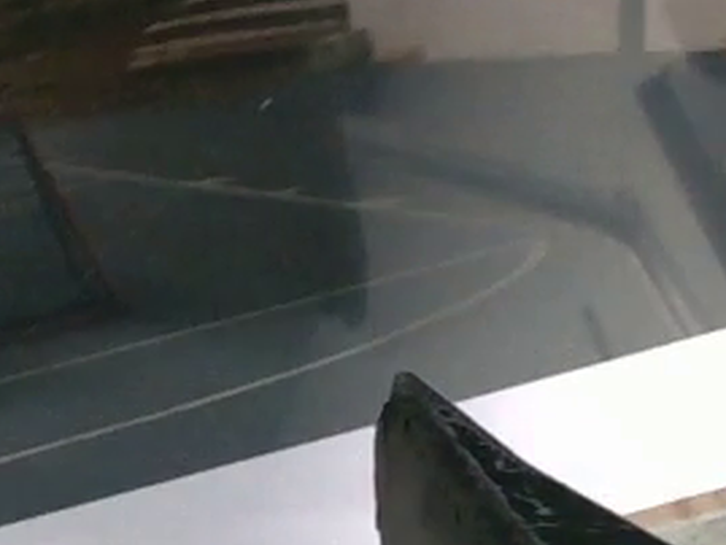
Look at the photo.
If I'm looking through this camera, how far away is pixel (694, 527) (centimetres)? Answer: 21.6 centimetres
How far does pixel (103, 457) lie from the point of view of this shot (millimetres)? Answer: 160 millimetres
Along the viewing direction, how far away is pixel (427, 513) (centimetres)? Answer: 11.3 centimetres
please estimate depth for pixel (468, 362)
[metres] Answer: 0.168 metres
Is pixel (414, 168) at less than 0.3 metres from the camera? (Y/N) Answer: Y
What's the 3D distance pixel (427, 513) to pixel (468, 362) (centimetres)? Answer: 5.7 centimetres
